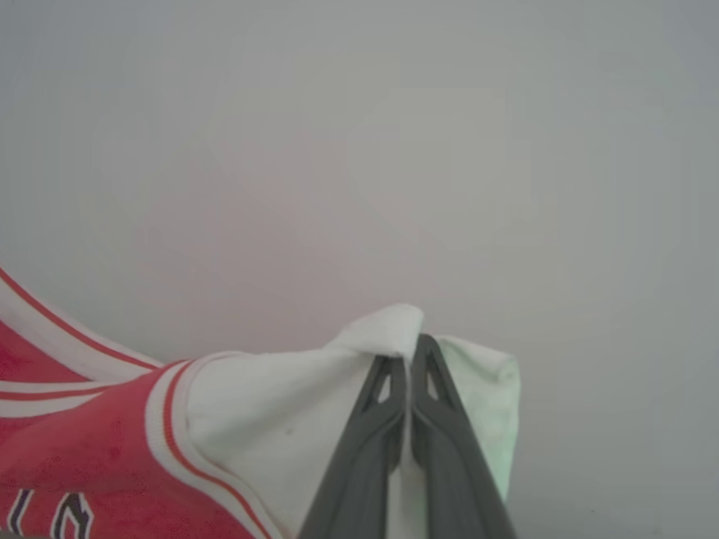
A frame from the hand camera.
Which has the larger depth value, the surface at (299, 20) or the surface at (312, 171)? Answer in JSON.
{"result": "surface at (312, 171)"}
Which has the larger depth value, the surface at (42, 140) or the surface at (391, 152)? Answer in JSON.
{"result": "surface at (42, 140)"}
Which has the larger depth value, the surface at (10, 31) or the surface at (629, 70)? Answer in JSON.
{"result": "surface at (10, 31)"}
